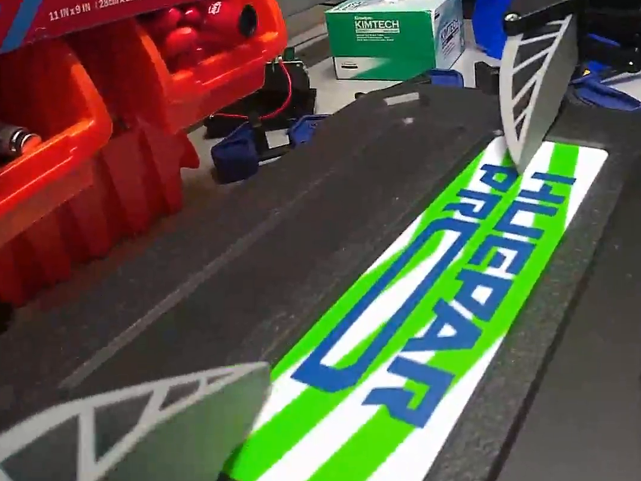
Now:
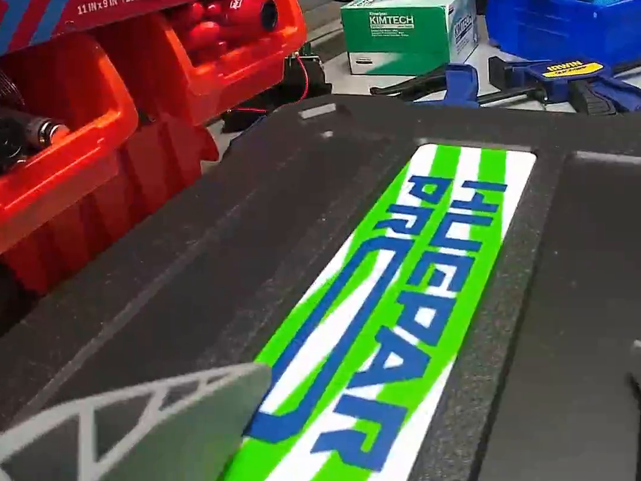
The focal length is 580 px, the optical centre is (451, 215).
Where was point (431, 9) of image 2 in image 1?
[417, 14]
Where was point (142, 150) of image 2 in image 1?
[119, 158]
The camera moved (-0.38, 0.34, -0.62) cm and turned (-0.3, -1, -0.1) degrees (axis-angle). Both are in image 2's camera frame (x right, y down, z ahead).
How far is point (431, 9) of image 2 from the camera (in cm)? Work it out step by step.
Same point in image 1: (417, 14)
Lens distortion: small
Without the rotation = (417, 14) rotated by (0.3, 1, 0.1) degrees = (427, 11)
Disparity in x = 427 - 431 = -4 px, too small to triangulate
Depth: about 58.5 cm
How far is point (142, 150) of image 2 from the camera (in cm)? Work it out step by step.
Same point in image 1: (119, 158)
Lens distortion: too large to triangulate
Depth: about 36.3 cm
